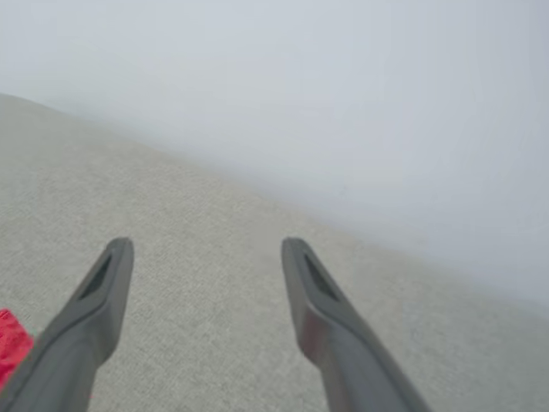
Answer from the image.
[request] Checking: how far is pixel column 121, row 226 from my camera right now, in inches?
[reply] Approx. 13.8 in.
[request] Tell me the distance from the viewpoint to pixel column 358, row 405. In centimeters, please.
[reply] Approx. 6.8 cm.
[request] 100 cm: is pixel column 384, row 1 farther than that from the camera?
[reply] No.
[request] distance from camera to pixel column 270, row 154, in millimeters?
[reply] Approx. 626 mm.
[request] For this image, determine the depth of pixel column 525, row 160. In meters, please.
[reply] Approx. 0.491 m.
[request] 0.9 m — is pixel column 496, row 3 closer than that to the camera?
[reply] Yes.
